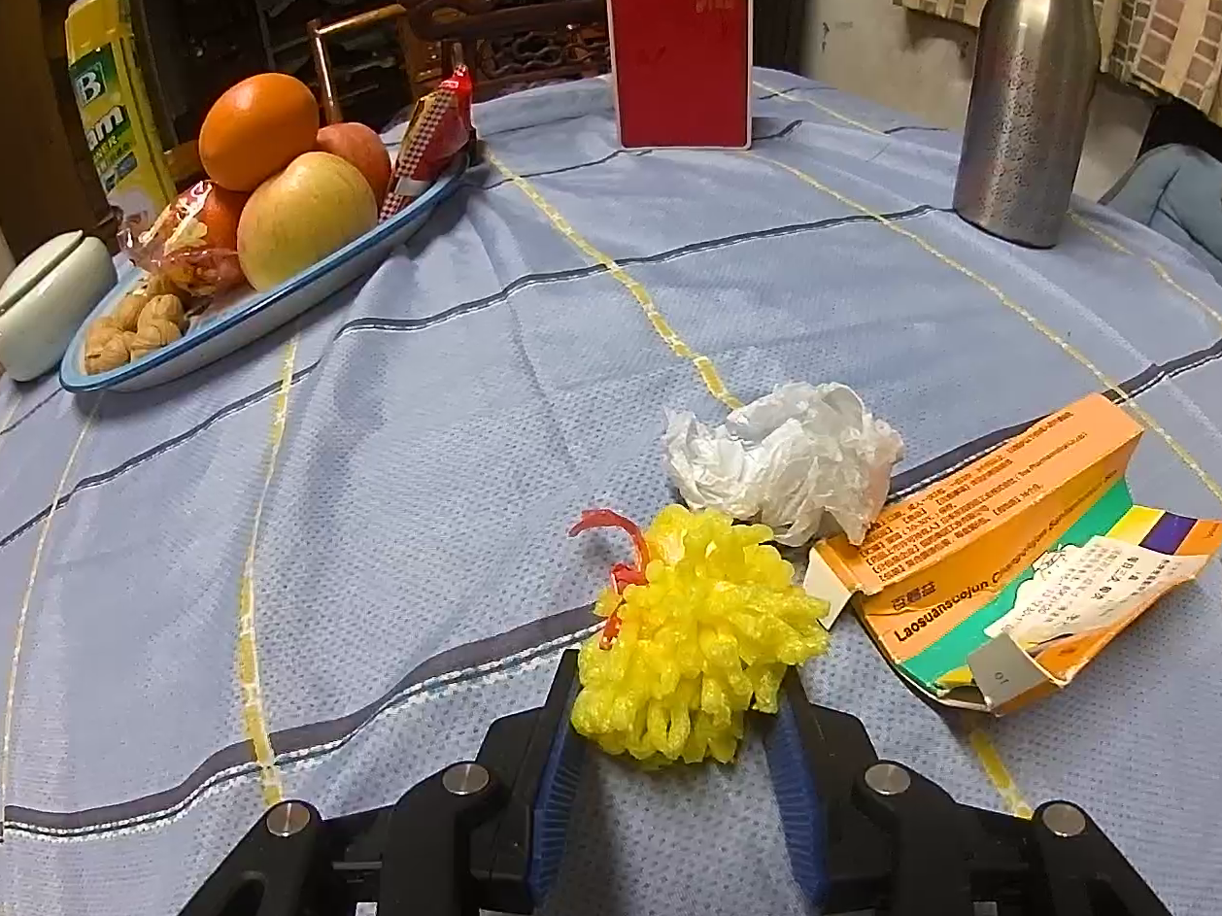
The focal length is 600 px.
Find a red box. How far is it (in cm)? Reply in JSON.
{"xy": [679, 55], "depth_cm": 31.5}
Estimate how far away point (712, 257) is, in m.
0.253
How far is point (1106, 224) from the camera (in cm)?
29.1
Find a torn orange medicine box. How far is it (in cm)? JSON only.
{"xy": [1014, 565], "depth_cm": 13.5}
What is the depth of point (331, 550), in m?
0.150
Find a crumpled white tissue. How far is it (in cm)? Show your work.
Location: (786, 463)
Edge pixels: (668, 473), (903, 458)
Size in the image = sqrt((903 - 668)^2 + (473 - 458)^2) = 235 px
Physical size: about 5.6 cm
Distance from the camera = focal length * physical size / size in the image = 600 * 5.6 / 235 = 14.3 cm
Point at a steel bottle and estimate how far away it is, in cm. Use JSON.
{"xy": [1029, 80], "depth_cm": 21.0}
